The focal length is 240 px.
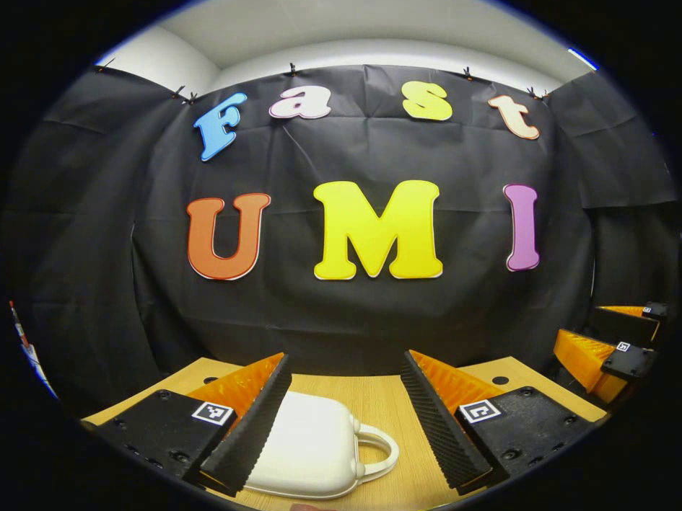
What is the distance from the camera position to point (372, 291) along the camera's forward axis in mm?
570

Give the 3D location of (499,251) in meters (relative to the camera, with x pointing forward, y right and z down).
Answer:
(0.539, 0.448, -0.013)

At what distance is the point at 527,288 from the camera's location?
528 millimetres

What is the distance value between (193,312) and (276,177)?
537mm

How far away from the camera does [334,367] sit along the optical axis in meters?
0.588

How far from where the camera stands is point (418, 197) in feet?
1.865

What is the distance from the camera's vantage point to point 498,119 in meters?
0.571

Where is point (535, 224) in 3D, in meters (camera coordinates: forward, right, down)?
(0.524, 0.616, -0.115)

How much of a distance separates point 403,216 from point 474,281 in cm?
28.4

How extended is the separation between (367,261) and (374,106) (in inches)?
22.62

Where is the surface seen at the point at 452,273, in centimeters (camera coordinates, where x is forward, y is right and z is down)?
(55.4, 29.4, 5.4)

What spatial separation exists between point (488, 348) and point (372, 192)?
0.650 metres

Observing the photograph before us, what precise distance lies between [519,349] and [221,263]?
39.57 inches

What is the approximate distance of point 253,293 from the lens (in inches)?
23.38

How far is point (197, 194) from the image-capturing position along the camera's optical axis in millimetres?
618

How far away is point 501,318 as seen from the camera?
0.545 metres

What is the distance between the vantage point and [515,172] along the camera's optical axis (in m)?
0.543

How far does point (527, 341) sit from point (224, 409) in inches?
34.03
